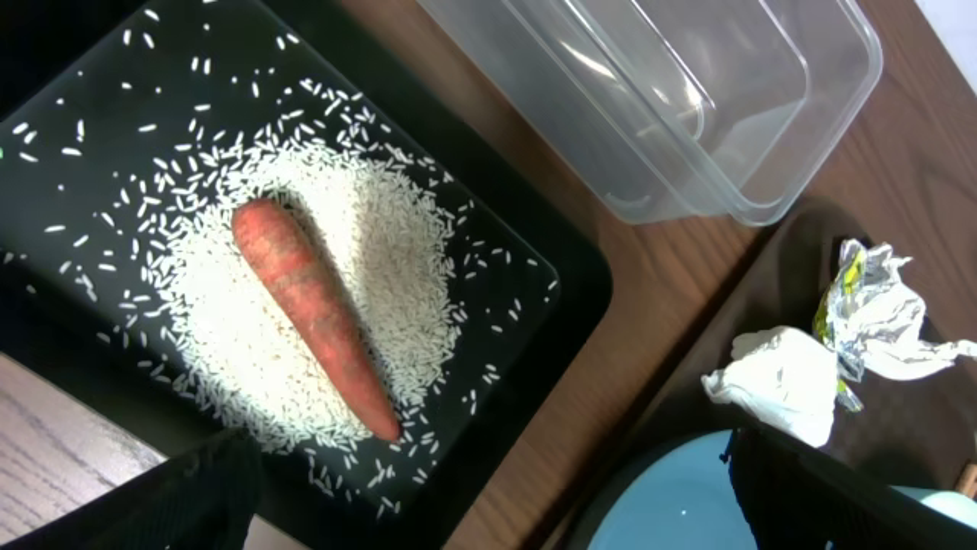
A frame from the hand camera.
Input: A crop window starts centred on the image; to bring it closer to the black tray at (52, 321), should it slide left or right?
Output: left
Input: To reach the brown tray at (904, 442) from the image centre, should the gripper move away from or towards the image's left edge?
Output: away from
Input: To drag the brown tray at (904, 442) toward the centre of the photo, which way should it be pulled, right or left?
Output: left
